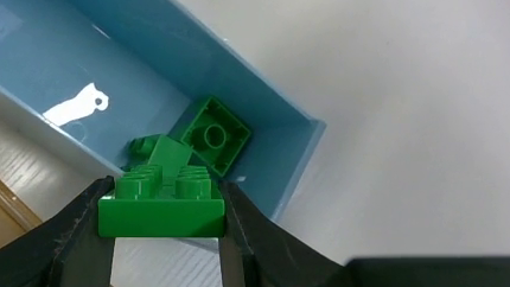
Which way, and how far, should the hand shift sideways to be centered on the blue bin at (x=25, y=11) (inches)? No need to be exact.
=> left by 3
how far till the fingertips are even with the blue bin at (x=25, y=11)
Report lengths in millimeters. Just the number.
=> 115
